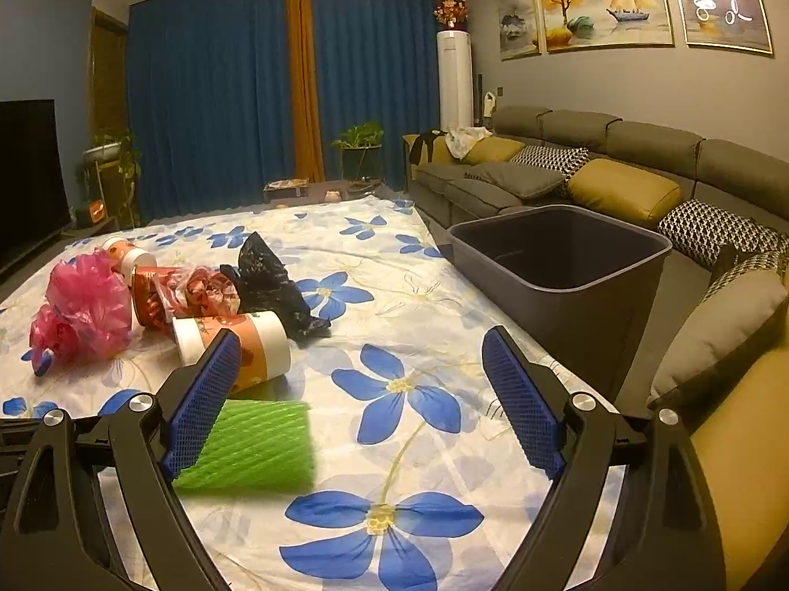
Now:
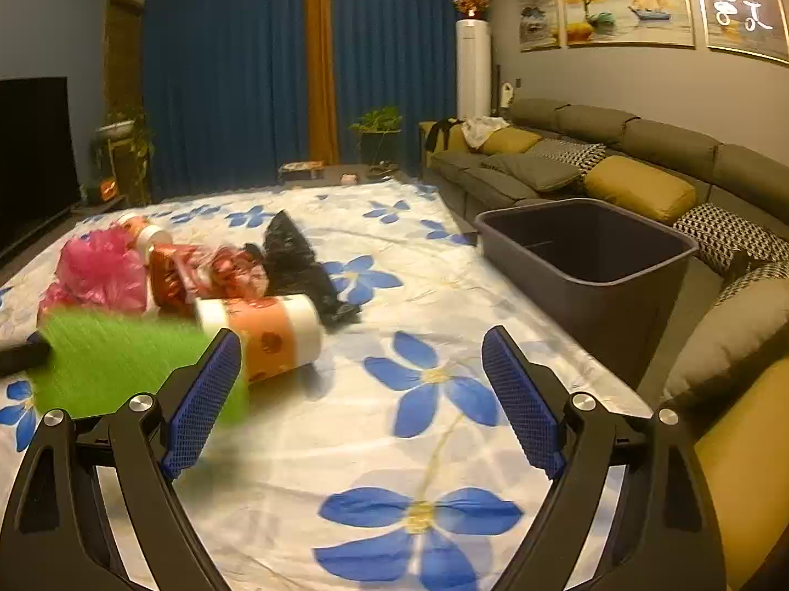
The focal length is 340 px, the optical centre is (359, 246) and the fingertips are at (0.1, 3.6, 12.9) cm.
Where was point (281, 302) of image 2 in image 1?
[251, 319]
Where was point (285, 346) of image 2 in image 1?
[256, 360]
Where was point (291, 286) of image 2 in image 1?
[264, 304]
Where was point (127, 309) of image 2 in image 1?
[113, 329]
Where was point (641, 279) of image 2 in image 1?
[610, 282]
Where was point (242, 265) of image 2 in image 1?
[216, 286]
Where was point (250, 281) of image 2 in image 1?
[223, 301]
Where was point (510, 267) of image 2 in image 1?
[479, 278]
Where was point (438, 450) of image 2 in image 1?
[400, 456]
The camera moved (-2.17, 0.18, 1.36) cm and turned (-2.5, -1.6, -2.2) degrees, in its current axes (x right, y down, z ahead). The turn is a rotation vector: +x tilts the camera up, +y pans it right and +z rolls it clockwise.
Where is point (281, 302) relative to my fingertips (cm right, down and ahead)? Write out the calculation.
In image 1: (251, 319)
Lens distortion: too large to triangulate
Depth by eye: about 22.7 cm
Right of the camera: about -5.3 cm
Down from the camera: about 3.9 cm
From the fingertips = (right, down, depth) - fingertips = (-5.3, 3.9, 22.7) - (0.1, 3.6, 12.9) = (-5.4, 0.3, 9.8) cm
Between the fingers? no
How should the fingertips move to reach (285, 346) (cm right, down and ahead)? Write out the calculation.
In image 1: (256, 360)
Lens distortion: too large to triangulate
Depth by eye: about 21.2 cm
Right of the camera: about -4.8 cm
Down from the camera: about 6.6 cm
From the fingertips = (right, down, depth) - fingertips = (-4.8, 6.6, 21.2) - (0.1, 3.6, 12.9) = (-4.9, 3.0, 8.3) cm
Between the fingers? no
